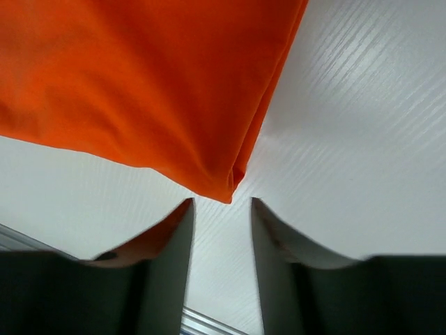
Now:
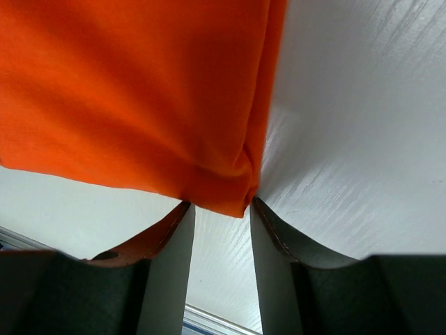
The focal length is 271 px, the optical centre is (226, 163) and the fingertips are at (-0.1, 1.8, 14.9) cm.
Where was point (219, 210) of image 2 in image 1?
[208, 195]
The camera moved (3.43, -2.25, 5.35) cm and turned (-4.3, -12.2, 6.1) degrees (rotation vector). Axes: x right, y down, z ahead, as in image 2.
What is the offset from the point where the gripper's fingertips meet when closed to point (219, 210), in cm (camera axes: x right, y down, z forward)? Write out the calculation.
Match in image 1: (208, 195)
Lens distortion: small
With the camera's turn undone = (208, 195) rotated by (4.3, 12.2, -6.1) degrees = (268, 173)
Parallax in x = 268 - 219 = 49 px
Pixels from centre = 268 - 226 = 42 px
Depth = (focal length * move right - pixels from centre * move ahead) / parallax = (271 * 3.43 - 42 * 5.35) / 49 = (929.53 - 224.7) / 49 = 704.83 / 49 = 14.4 cm
Right of the camera = (x - centre x) * depth / focal length = (219 - 226) * 14.4 / 271 = -0.4 cm
Down from the camera = (y - centre y) * depth / focal length = (210 - 163) * 14.4 / 271 = 2.5 cm
From the fingertips = (right, down, depth) - fingertips = (-0.4, 2.5, 14.4) - (-0.1, 1.8, 14.9) = (-0.3, 0.7, -0.5) cm
Would the fingertips close on that exact spot? yes
